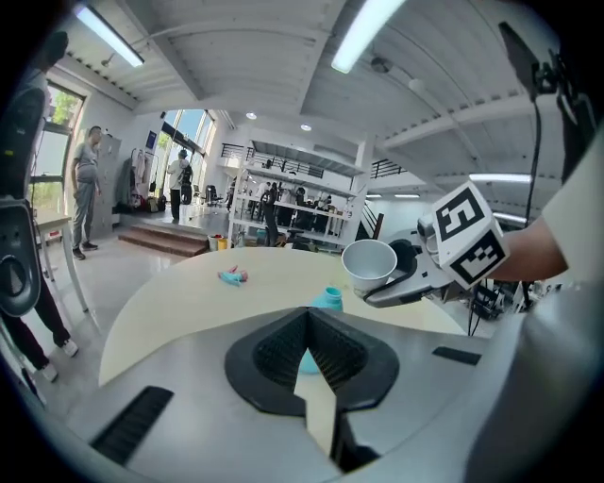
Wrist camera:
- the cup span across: 7.8 centimeters
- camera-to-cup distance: 21.7 centimeters
